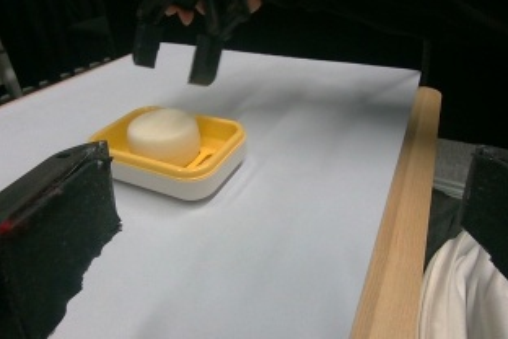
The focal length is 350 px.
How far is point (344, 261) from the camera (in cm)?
23.9
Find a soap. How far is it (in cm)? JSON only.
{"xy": [163, 137], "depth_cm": 30.0}
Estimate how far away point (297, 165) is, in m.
0.339
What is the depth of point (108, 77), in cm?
57.3
